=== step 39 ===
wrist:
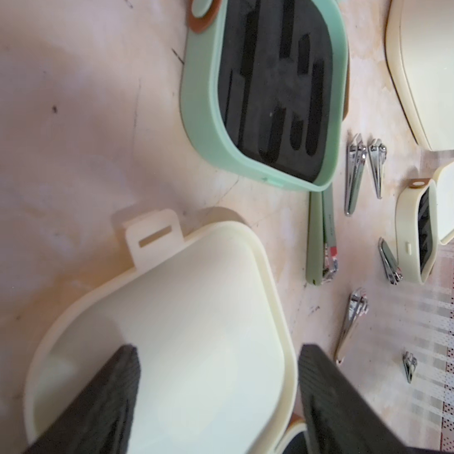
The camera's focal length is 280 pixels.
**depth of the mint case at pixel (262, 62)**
It's 5.1 inches away.

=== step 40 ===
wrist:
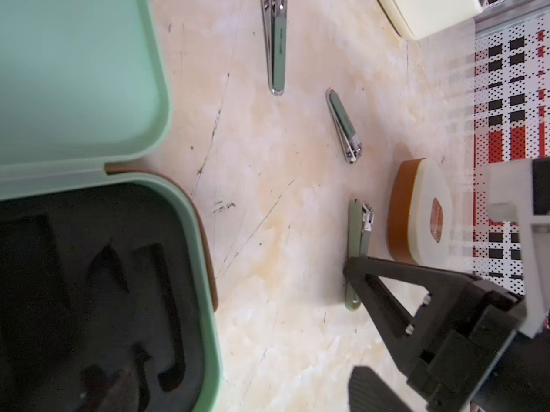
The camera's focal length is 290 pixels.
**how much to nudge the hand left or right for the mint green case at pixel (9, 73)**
My estimate is 2.9 inches to the left.

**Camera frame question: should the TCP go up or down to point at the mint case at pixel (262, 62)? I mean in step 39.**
Go up.

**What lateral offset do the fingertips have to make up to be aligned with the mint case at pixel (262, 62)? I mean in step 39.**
Something like 0.9 inches to the right.

